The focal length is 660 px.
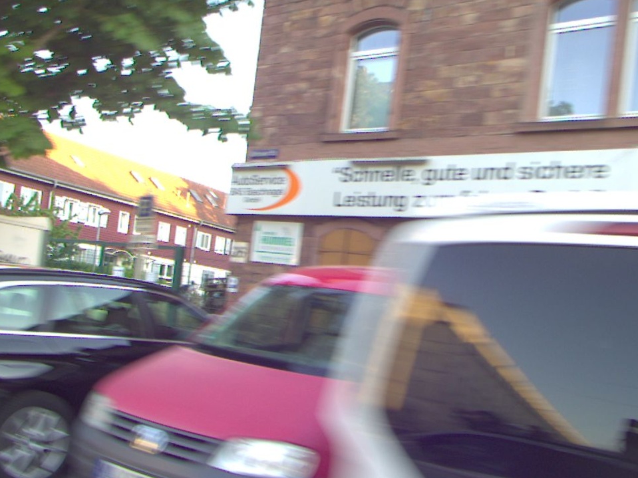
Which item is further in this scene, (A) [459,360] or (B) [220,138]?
(B) [220,138]

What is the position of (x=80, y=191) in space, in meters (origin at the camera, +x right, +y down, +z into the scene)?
(-13.02, -2.42, 36.81)

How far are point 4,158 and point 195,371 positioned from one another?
15.6ft

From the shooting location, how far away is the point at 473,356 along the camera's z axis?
1663 millimetres

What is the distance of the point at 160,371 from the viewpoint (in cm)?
399

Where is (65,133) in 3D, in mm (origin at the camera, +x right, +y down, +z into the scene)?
(-3236, -1273, 8690)

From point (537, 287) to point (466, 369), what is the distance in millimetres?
269

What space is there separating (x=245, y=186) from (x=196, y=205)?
34.2 meters

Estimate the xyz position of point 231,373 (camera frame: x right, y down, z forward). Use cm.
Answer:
(-52, 77, 386)

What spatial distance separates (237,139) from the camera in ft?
24.2

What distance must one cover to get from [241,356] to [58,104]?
15.9 feet

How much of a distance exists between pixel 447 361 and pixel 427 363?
0.08 meters

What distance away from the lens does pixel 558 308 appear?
160 centimetres

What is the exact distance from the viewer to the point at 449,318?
1.73 meters

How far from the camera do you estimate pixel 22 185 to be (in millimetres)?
34354

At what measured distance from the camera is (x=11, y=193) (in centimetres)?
3384

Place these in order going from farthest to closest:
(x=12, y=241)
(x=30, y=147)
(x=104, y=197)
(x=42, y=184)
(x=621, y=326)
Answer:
1. (x=104, y=197)
2. (x=42, y=184)
3. (x=12, y=241)
4. (x=30, y=147)
5. (x=621, y=326)

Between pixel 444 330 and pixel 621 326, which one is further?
pixel 444 330

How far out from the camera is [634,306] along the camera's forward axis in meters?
1.52

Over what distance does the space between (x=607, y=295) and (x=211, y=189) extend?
51918mm

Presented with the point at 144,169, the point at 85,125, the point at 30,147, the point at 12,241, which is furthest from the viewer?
the point at 144,169

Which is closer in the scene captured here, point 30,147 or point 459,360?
point 459,360

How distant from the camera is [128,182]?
138 feet
